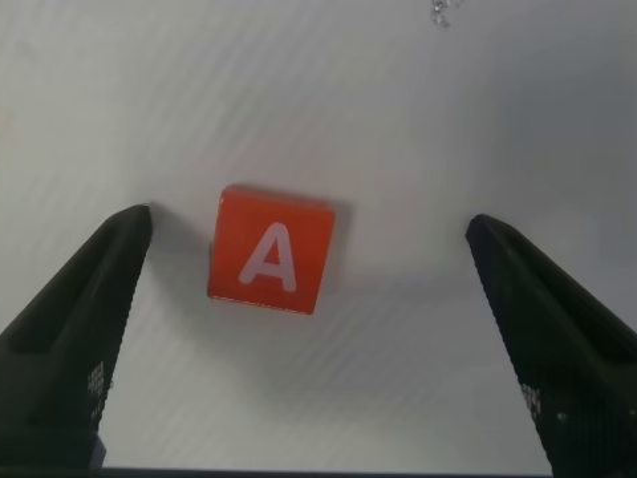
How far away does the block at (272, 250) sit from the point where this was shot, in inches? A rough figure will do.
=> 4
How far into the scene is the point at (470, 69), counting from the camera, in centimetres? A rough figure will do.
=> 12
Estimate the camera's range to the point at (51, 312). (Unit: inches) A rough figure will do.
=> 3
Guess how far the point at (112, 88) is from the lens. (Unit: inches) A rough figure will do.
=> 4
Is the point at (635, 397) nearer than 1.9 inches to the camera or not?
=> no
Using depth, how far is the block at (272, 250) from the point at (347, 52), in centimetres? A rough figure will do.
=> 6
